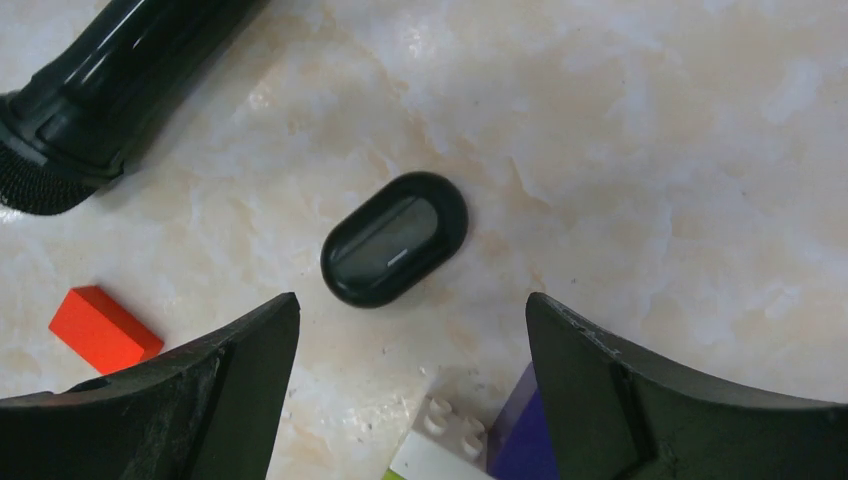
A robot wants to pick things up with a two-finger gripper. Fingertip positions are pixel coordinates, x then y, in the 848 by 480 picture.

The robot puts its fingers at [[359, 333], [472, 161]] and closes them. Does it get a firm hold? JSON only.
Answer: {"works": true}

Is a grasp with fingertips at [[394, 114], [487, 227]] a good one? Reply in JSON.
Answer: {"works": false, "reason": "slips"}

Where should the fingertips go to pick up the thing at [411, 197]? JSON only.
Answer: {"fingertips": [[355, 183], [441, 299]]}

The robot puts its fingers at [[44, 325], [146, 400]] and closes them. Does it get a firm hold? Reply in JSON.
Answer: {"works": false, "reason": "slips"}

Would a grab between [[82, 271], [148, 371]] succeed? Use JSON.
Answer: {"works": true}

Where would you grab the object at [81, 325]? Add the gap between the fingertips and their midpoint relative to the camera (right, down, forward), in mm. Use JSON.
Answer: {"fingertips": [[89, 367], [134, 294]], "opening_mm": 48, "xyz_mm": [-158, 45, 216]}

